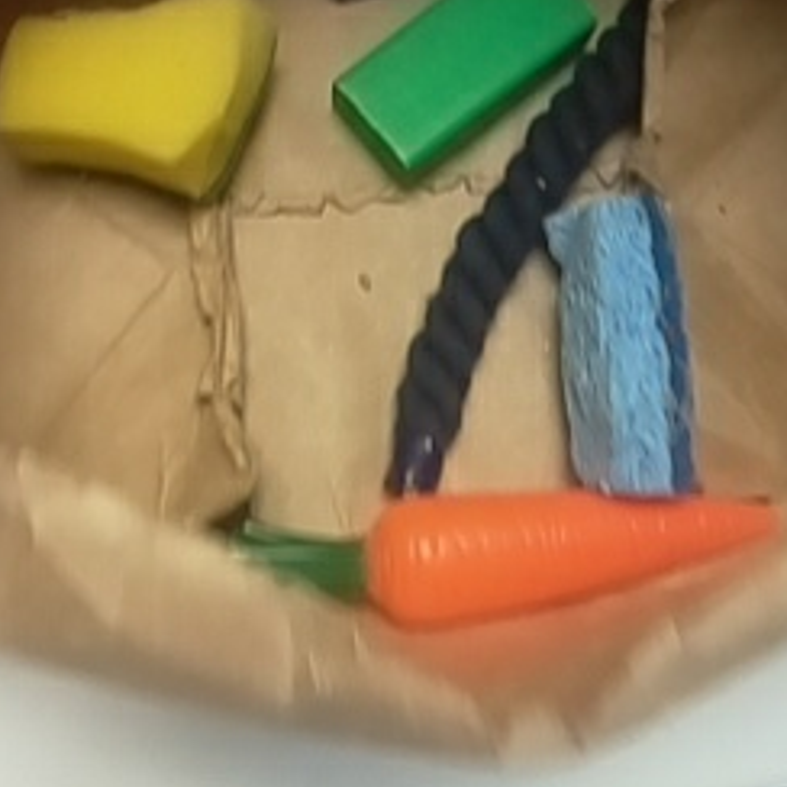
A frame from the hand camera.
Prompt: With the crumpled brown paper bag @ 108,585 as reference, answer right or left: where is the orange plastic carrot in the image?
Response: Right

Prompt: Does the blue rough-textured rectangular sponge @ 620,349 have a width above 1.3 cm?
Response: Yes

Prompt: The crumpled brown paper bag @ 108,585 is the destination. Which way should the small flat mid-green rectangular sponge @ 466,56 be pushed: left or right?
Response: Left

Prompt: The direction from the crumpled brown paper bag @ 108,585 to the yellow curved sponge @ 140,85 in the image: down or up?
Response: Up

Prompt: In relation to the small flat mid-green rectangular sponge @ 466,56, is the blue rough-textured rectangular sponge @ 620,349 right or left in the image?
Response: Right

